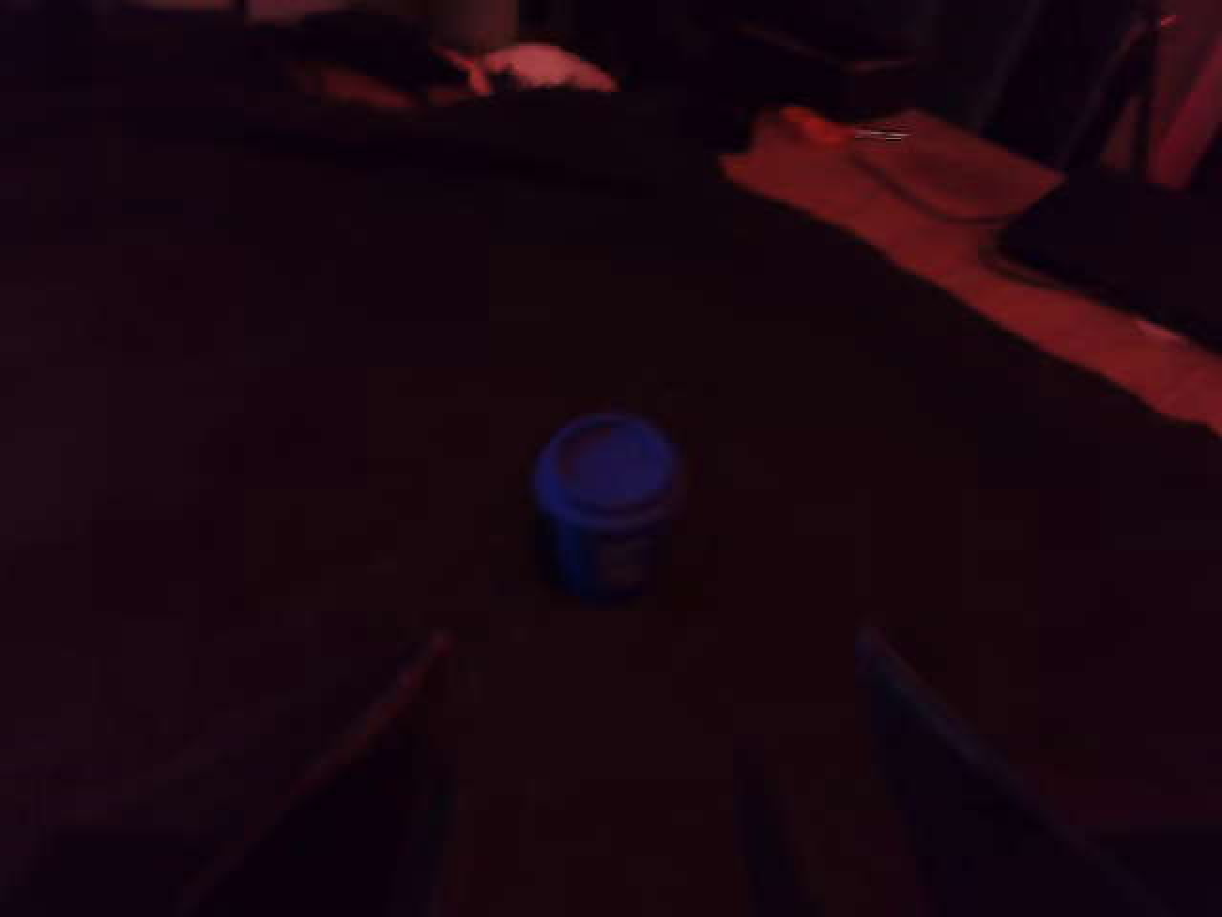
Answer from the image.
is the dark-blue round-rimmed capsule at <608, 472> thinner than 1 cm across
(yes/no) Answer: No
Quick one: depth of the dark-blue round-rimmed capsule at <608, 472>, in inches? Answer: Somewhere near 7.9 in.
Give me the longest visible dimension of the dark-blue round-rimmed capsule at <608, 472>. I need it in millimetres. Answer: Estimated 48 mm.
